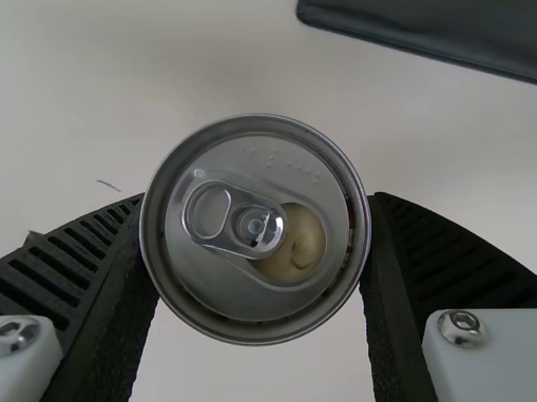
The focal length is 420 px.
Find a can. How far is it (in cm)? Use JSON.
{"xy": [309, 178], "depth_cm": 10.1}
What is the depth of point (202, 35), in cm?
39.0
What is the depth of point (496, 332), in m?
0.064
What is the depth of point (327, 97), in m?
0.378
